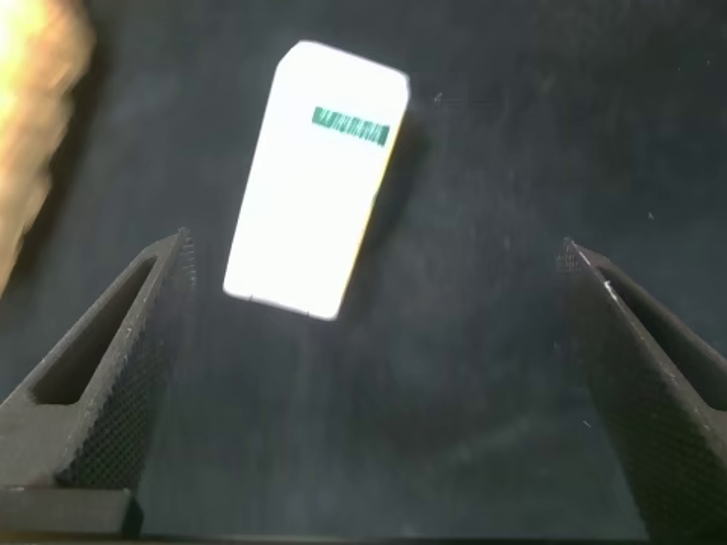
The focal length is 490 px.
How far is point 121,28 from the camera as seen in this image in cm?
17.0

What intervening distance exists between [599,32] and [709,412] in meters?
0.149

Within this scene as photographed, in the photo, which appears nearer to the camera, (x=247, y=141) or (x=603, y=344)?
(x=603, y=344)

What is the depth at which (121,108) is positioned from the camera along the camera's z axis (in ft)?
0.586

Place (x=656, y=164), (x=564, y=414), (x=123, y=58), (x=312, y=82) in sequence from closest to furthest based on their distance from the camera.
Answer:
1. (x=312, y=82)
2. (x=123, y=58)
3. (x=656, y=164)
4. (x=564, y=414)

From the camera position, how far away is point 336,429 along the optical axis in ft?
0.747

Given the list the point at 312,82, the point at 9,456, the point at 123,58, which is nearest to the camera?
the point at 9,456

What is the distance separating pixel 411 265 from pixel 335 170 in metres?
0.066

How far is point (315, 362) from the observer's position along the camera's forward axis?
21.6cm

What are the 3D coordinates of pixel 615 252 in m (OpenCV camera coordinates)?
(0.102, -0.008, 0.204)

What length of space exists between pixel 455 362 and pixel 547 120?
10.5 centimetres

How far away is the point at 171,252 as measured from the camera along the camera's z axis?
0.362ft

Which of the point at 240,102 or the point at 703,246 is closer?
the point at 240,102

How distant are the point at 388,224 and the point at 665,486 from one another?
5.20 inches

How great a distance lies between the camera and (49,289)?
7.84 inches

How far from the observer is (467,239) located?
201mm

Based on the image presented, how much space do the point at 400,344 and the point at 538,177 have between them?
0.087 m

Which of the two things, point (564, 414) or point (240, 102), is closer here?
point (240, 102)

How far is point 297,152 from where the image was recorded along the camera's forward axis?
0.148 meters

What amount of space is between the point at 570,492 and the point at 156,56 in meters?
0.266

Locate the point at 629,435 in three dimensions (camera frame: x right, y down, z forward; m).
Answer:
(0.050, 0.031, 0.095)

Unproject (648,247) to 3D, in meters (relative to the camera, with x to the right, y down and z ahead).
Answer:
(0.115, -0.010, 0.204)

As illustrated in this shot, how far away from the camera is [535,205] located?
0.646ft
